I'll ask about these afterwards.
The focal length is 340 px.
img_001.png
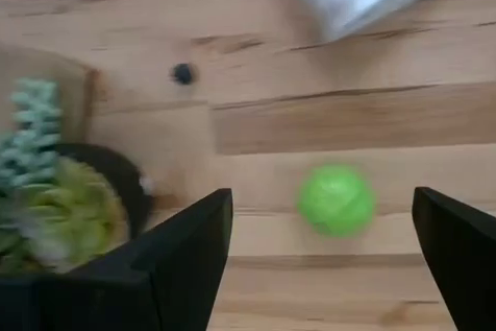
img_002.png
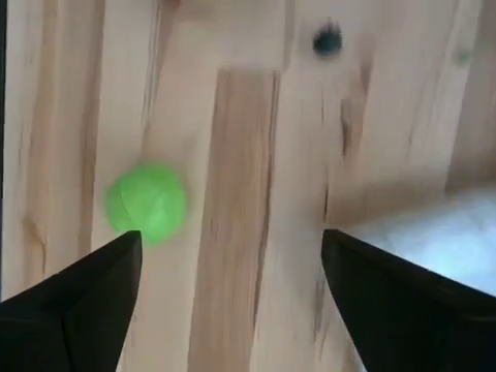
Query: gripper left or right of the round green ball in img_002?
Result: Right.
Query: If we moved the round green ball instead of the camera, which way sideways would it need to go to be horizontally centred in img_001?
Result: Left.
